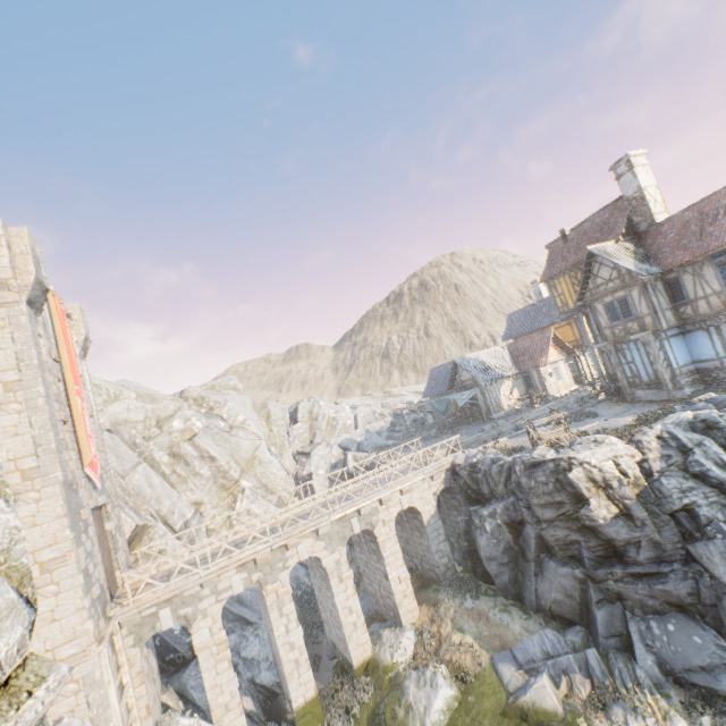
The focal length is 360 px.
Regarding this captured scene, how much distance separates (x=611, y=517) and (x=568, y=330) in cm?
2612

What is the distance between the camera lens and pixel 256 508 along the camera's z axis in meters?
30.8

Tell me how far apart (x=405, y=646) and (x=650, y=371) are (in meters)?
20.4

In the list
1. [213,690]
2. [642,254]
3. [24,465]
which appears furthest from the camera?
[642,254]

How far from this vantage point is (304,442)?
3934 cm

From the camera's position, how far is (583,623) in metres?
15.2

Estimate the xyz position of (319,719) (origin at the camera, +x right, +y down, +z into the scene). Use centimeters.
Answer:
(-193, 1580, 1608)

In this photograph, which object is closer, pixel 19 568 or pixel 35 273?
pixel 19 568

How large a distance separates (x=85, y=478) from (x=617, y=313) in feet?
96.0

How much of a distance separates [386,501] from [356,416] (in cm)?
2503

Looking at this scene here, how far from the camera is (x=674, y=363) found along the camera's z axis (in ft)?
67.2

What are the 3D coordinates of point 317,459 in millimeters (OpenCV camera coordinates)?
(-4620, 9752, 36500)

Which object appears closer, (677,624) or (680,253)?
(677,624)

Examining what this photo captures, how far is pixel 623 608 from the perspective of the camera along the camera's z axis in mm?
14289

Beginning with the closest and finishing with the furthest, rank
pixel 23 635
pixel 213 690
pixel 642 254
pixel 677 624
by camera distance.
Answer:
pixel 23 635 < pixel 677 624 < pixel 213 690 < pixel 642 254

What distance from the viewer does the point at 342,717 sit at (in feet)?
52.9

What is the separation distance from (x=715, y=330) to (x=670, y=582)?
1367 cm

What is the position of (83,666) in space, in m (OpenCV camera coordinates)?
(-8.82, 9.57, 11.45)

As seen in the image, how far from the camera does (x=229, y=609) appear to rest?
21453mm

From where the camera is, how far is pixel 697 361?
2047 centimetres

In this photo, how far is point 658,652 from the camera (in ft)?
42.8

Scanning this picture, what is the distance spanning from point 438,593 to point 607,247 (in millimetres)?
22533
